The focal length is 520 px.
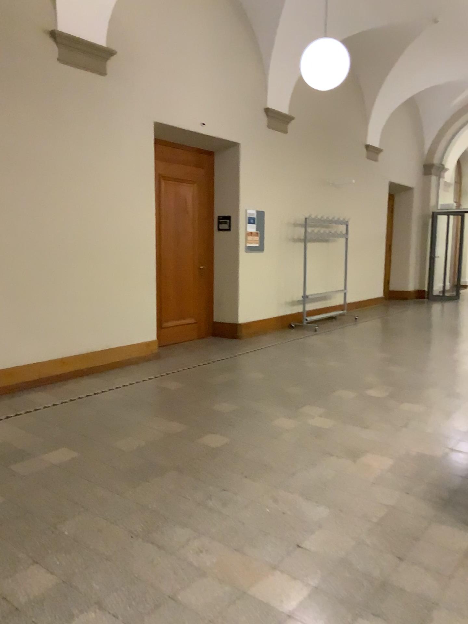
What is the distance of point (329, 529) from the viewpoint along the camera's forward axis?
2422 mm

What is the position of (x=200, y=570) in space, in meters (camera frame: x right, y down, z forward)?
(-0.14, 1.08, 2.11)

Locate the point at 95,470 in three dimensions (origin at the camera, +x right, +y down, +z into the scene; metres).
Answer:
(-0.80, 0.96, 3.01)

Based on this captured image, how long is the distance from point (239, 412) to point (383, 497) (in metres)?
1.54

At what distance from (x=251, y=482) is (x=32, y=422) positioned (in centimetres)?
184

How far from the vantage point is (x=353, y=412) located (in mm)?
4059

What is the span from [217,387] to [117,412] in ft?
3.39

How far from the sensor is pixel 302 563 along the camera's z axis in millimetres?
2172

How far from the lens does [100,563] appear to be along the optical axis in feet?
7.07

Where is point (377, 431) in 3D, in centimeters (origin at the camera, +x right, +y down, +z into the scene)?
(102, 89, 366)

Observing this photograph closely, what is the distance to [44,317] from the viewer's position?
4887 mm

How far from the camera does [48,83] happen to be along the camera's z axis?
476cm

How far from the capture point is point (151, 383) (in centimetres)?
488

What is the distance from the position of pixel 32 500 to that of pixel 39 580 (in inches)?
27.3

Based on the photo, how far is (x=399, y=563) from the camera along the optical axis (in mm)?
2168

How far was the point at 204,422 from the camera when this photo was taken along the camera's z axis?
3842 mm

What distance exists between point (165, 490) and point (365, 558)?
110 centimetres

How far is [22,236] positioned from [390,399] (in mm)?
3550
